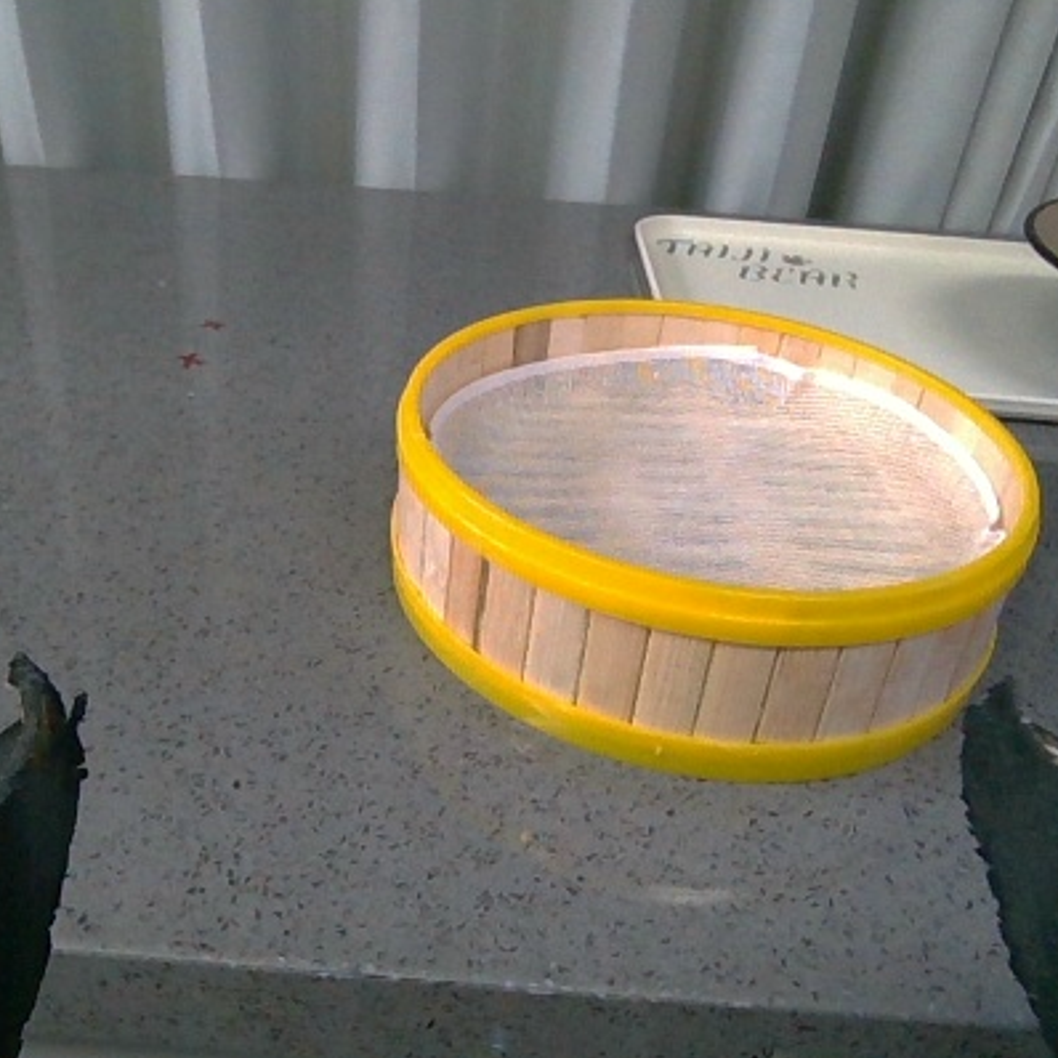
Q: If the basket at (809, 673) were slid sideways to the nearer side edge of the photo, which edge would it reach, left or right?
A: right
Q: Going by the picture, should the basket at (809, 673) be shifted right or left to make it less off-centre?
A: left
